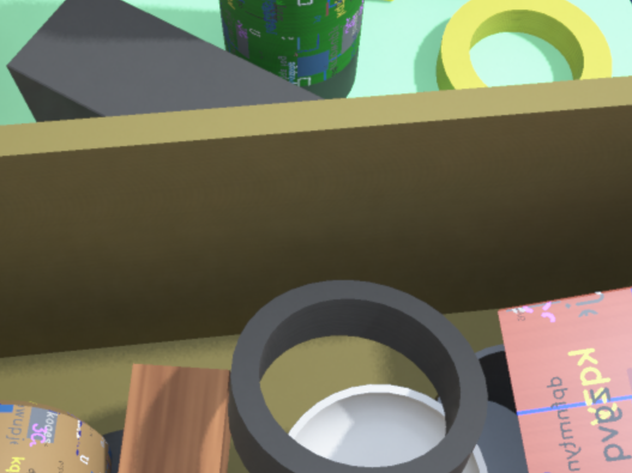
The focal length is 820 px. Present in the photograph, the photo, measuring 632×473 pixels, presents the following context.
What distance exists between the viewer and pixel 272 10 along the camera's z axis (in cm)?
44.2

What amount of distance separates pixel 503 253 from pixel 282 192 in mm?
138

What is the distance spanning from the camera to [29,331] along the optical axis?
0.433 m

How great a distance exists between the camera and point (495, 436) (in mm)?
451

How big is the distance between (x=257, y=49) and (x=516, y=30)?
20.3 centimetres

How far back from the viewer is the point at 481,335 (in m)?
0.479

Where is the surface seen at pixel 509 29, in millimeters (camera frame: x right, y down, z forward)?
(136, -146, 573)

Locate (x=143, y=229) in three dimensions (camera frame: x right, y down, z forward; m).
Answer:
(-0.071, -0.003, 0.337)

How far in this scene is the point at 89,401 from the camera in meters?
0.458

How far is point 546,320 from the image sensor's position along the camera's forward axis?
0.308 m

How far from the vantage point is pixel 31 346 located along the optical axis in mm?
456

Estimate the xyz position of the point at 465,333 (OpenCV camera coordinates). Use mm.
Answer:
(88, 57, 480)

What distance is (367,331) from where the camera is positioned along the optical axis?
34.4 centimetres

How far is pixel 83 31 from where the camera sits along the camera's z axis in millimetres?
463
